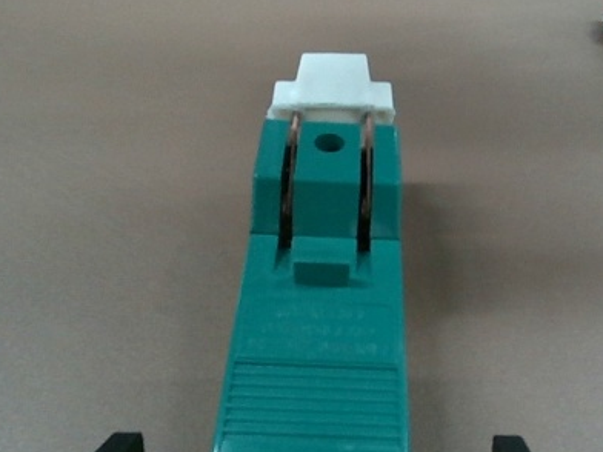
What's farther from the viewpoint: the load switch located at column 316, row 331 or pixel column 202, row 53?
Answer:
Pixel column 202, row 53
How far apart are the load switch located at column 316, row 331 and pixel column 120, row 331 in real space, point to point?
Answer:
Roughly 71 mm
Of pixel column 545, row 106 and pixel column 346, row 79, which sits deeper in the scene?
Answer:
Pixel column 545, row 106
